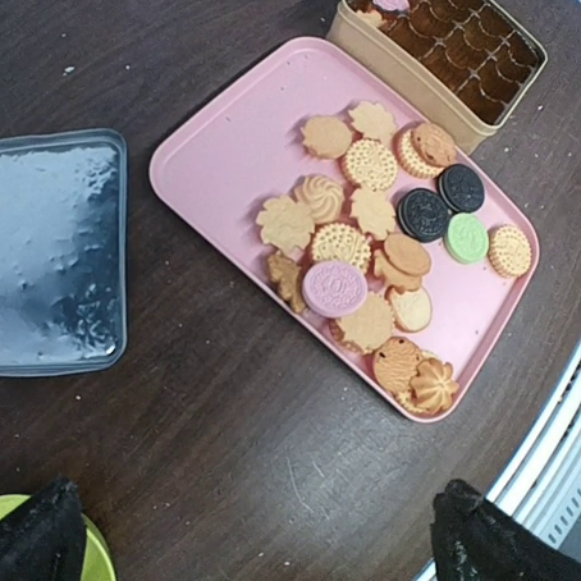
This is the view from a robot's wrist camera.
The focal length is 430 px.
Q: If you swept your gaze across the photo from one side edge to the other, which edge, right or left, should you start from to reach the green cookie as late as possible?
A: Left
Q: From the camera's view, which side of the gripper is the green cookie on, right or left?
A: Right
